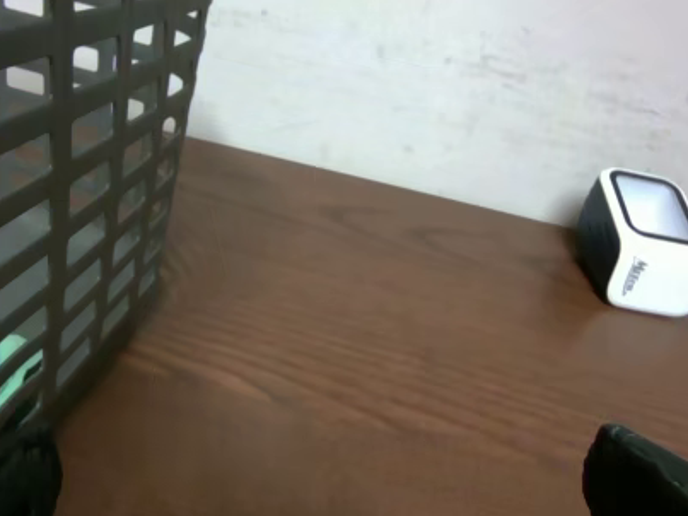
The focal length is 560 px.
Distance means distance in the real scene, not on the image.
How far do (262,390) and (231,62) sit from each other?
0.37 meters

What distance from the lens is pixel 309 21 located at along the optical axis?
0.53 meters

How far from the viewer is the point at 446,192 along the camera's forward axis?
0.62m

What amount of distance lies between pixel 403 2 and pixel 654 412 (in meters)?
0.40

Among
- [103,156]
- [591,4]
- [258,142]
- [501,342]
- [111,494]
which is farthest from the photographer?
[258,142]

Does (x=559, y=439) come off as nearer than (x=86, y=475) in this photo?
No

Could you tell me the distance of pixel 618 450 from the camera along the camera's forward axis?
8.8cm

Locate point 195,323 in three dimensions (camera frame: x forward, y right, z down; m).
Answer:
(0.359, -0.097, 0.043)

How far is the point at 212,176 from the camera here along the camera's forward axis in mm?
540

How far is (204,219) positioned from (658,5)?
44.5 centimetres

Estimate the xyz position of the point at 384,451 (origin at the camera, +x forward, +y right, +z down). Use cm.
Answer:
(30.7, 2.2, 10.7)

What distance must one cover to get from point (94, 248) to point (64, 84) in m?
0.08

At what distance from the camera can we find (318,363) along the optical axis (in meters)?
0.35

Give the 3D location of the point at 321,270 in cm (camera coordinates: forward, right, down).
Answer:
(44.5, -1.8, 1.0)

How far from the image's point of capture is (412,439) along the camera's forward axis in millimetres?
319

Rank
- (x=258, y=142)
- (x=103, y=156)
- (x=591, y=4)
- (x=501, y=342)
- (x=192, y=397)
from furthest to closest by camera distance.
(x=258, y=142), (x=591, y=4), (x=501, y=342), (x=192, y=397), (x=103, y=156)

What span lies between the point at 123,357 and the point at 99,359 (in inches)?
1.46

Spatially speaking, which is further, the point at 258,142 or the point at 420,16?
the point at 258,142

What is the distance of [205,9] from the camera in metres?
0.24

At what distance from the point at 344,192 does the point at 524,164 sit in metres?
0.19

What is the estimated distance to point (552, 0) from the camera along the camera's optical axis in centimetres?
50.7

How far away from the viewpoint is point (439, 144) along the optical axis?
23.15 inches

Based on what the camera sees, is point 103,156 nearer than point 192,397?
Yes
